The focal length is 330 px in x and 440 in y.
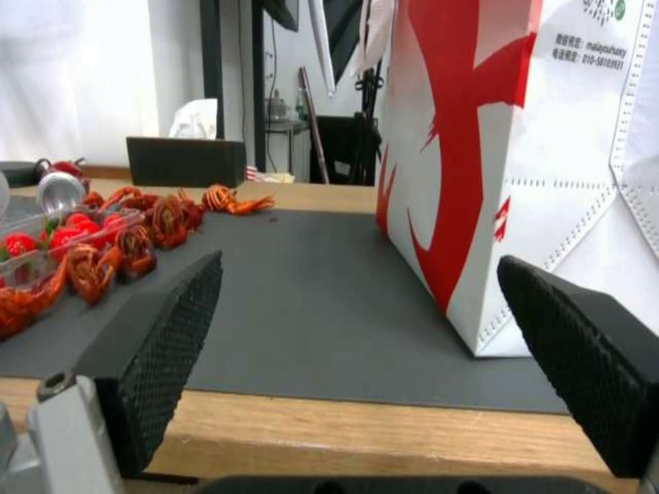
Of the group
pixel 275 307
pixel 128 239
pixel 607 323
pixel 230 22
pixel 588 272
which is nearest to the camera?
pixel 607 323

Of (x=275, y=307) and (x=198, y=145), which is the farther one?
(x=198, y=145)

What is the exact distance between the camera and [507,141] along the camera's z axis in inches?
7.97

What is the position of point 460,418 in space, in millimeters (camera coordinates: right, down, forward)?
(74, 73, 189)

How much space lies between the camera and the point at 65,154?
0.84m

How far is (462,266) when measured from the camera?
0.814 ft

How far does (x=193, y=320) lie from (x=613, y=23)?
25.8cm

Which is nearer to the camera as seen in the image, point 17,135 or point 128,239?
point 128,239

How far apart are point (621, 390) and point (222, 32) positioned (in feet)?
3.79

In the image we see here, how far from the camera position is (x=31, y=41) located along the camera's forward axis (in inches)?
30.99

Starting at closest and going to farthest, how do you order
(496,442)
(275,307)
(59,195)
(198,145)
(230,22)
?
1. (496,442)
2. (275,307)
3. (59,195)
4. (198,145)
5. (230,22)

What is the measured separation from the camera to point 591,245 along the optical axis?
0.23 m

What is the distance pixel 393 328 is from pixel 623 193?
0.565 feet

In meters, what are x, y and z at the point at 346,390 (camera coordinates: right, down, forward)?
(0.009, 0.067, 0.208)

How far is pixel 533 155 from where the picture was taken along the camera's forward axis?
0.678 feet

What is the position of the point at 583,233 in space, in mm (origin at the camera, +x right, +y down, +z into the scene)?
(172, -7, 225)

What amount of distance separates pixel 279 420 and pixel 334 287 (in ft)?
0.50

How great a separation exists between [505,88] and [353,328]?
16.4cm

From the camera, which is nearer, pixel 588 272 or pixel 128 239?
pixel 588 272

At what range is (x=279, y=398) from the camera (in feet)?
0.66

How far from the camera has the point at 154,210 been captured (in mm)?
430

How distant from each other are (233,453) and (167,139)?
2.169ft

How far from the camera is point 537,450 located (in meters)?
0.17
